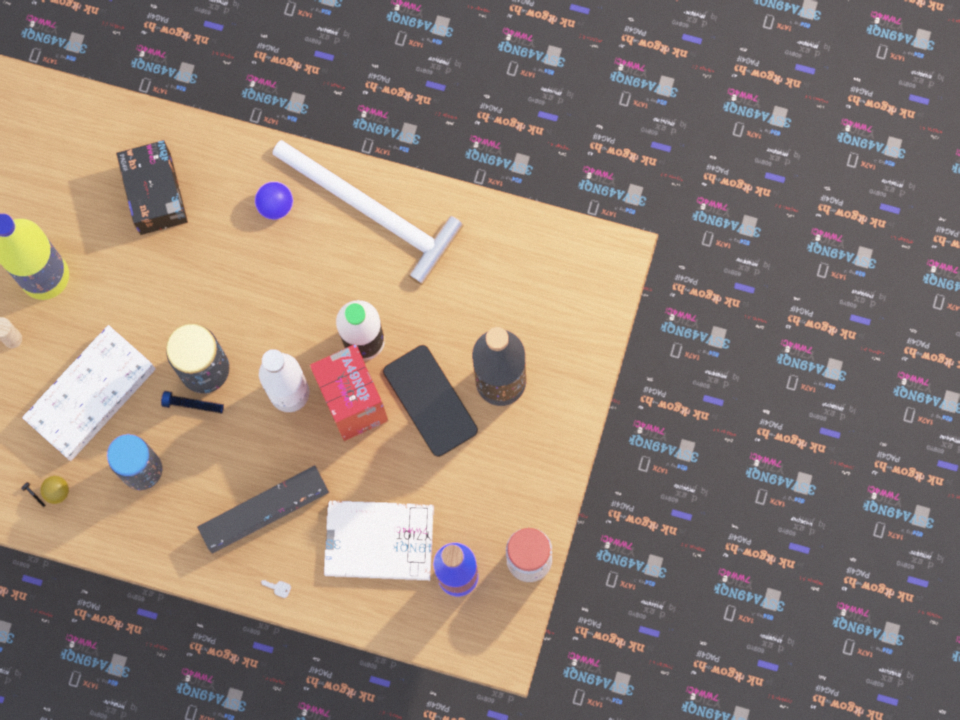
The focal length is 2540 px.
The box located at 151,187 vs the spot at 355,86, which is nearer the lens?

The box located at 151,187

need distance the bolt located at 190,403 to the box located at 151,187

0.33 m

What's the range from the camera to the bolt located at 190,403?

3.78 m

